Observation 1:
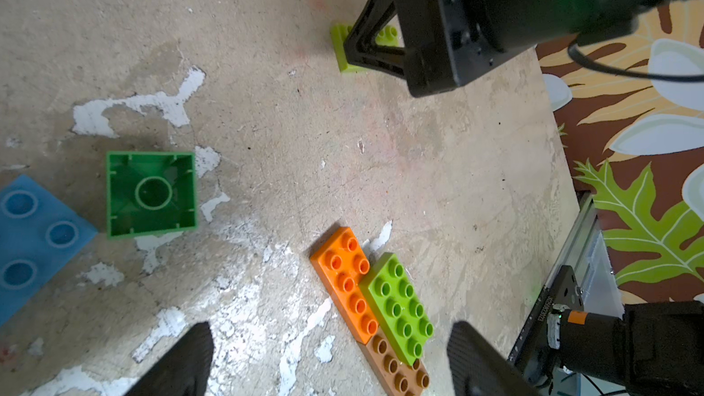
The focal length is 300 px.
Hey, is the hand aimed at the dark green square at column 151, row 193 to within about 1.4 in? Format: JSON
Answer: {"answer": false}
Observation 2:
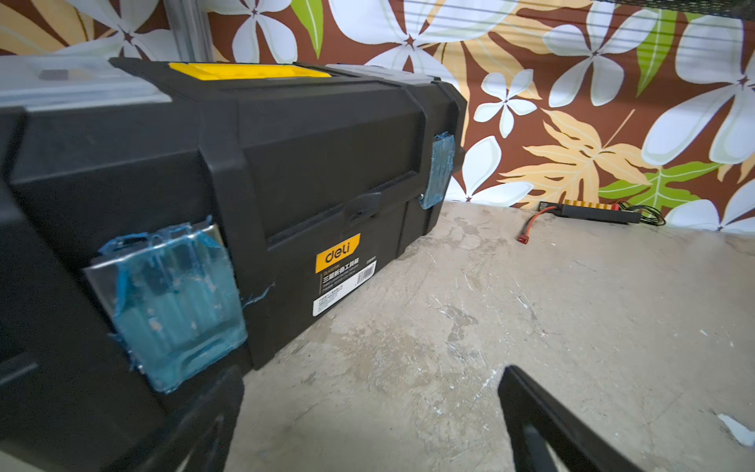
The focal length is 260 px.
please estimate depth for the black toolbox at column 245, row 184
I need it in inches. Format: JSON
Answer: {"answer_in": 4.9}
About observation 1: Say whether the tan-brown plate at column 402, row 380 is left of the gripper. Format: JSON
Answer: {"answer": false}
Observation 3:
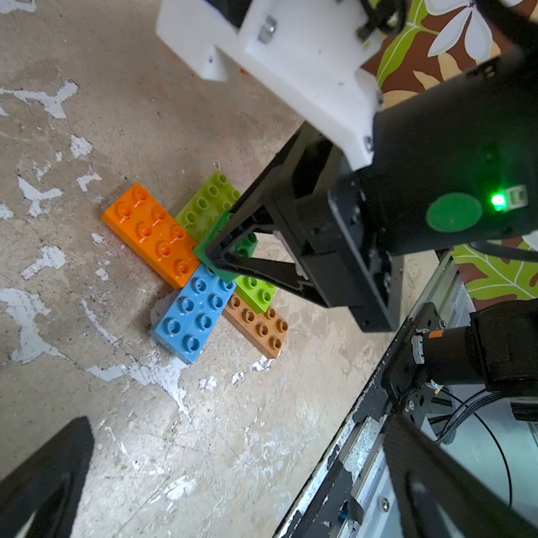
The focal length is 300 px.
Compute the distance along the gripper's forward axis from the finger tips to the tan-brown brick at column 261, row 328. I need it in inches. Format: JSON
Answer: {"answer_in": 4.9}
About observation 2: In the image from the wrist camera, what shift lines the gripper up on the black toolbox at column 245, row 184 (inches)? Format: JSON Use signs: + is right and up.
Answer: {"right_in": -2.4, "up_in": 2.0}
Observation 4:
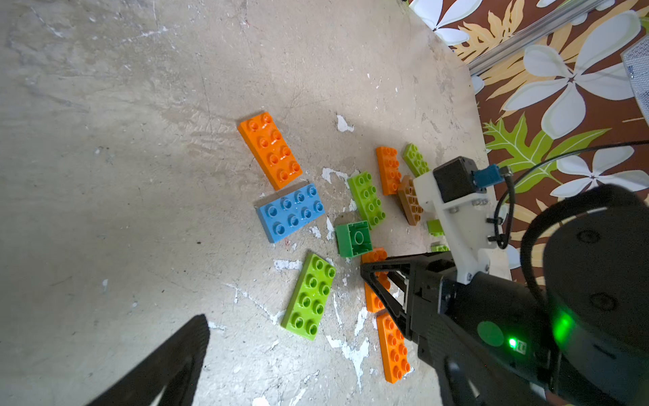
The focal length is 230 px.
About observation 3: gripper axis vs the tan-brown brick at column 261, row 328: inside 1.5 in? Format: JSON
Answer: {"answer": false}
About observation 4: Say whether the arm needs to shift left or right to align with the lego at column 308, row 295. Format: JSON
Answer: {"answer": "left"}
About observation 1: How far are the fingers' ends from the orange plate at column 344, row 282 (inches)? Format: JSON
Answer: {"answer_in": 3.5}
